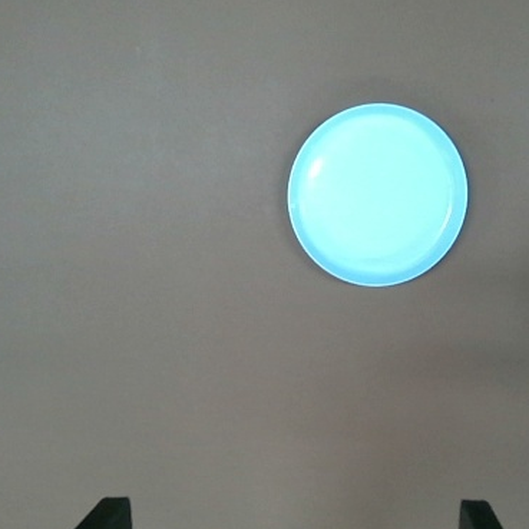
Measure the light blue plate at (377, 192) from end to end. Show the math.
Physical span ≈ 18.6 cm
Endpoints: (377, 103), (377, 286)
Apparent span = 286 − 103 = 183 px
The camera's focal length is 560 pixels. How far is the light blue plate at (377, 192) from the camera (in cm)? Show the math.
Distance = focal length × physical span ÷ apparent span = 560 × 18.6 ÷ 183 = 56.9 cm
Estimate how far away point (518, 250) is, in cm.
59.8
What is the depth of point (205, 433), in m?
0.66
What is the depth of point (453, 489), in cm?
65.9
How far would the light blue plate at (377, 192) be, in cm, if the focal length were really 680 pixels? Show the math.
Distance = focal length × physical span ÷ apparent span = 680 × 18.6 ÷ 183 = 69.1 cm
